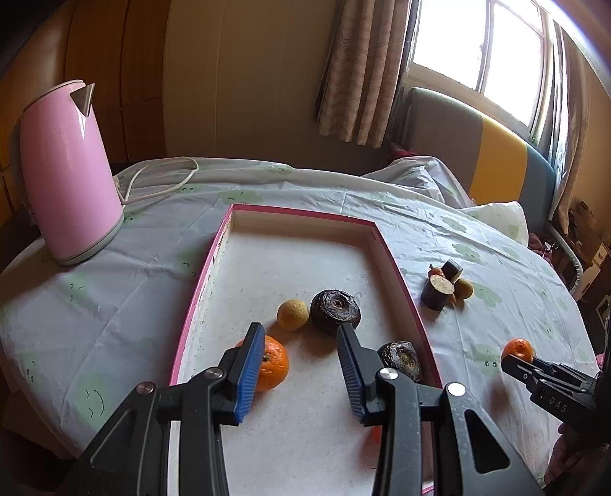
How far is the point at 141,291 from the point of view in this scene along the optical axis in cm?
19.9

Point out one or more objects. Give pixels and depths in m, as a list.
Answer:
- pink tray (199,301): 0.177 m

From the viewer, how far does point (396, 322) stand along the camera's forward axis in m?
0.215

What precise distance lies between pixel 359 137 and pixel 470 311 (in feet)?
3.066

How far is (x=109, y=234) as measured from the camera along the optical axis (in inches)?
9.46

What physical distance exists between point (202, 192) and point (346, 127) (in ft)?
2.714

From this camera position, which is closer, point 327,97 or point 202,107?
point 327,97

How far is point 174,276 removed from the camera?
0.219 m

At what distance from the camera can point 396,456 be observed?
4.2 centimetres

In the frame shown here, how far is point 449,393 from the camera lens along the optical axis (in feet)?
0.202

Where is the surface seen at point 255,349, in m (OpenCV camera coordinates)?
(-0.020, 0.037, 0.098)

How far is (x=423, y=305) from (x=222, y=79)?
147.5 cm

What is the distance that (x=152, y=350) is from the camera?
6.24 inches

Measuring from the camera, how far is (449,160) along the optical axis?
850 mm

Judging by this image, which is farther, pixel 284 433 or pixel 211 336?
pixel 211 336

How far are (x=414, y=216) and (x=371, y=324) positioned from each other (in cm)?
27.4

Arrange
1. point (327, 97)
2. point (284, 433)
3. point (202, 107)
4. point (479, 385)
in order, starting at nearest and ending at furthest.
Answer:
point (284, 433)
point (479, 385)
point (327, 97)
point (202, 107)

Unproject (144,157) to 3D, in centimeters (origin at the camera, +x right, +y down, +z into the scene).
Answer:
(-100.2, -70.1, 114.8)
